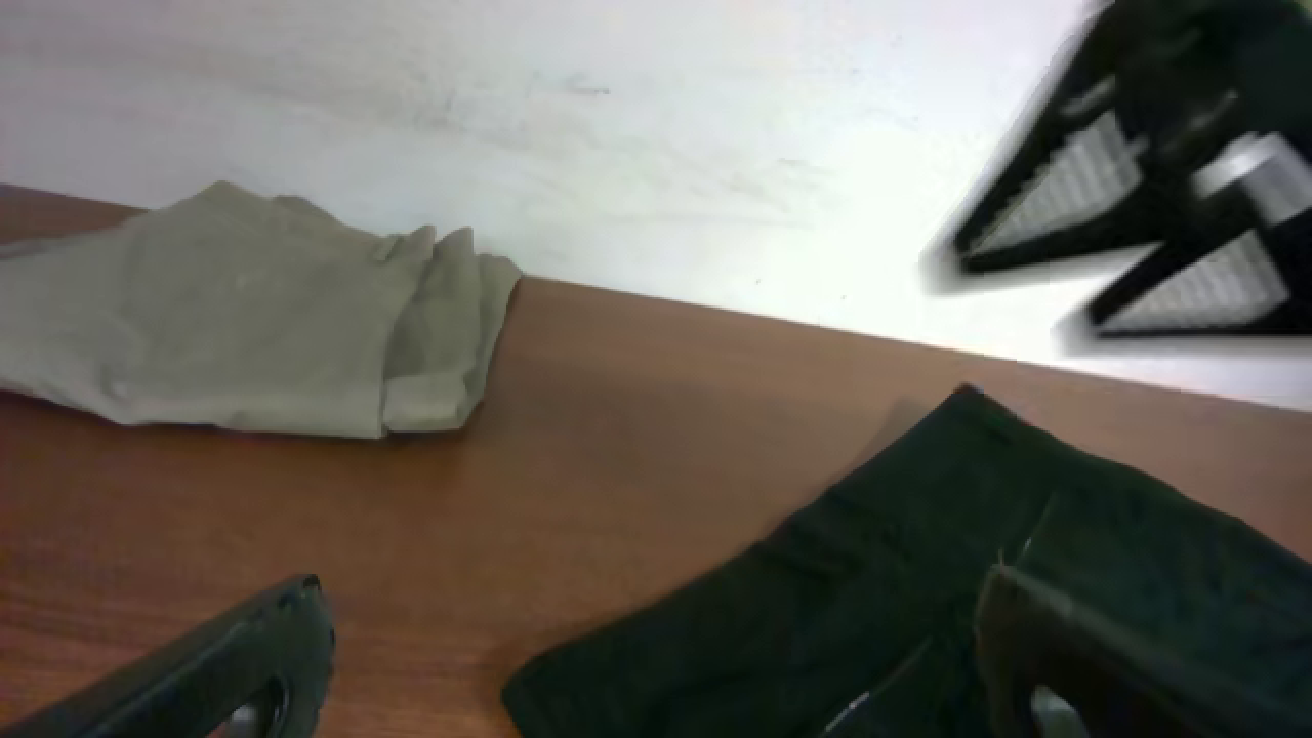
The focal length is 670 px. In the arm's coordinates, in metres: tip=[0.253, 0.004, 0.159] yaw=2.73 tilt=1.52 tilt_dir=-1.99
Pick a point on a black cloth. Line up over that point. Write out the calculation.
Black cloth: pixel (812, 644)
Spot straight below the gripper: below the picture
Error right in the picture ≈ 0.111 m
Error up in the picture ≈ 0.146 m
Picture right, in the arm's axes = (cos(yaw), sin(yaw)) = (cos(2.73), sin(2.73)) = (-0.916, 0.400)
Picture up, in the arm's axes = (-sin(yaw), cos(yaw)) = (-0.400, -0.916)
Move = error right * picture right + error up * picture up = 0.111 * (-0.916, 0.400) + 0.146 * (-0.400, -0.916) = (-0.160, -0.089) m
Goal = tip + move = (0.253, 0.004) + (-0.160, -0.089) = (0.093, -0.085) m
Distance to move = sqrt((-0.160)^2 + (-0.089)^2) = 0.183 m
Lined up already (within 0.02 m)? 0.183 >= 0.02, so no
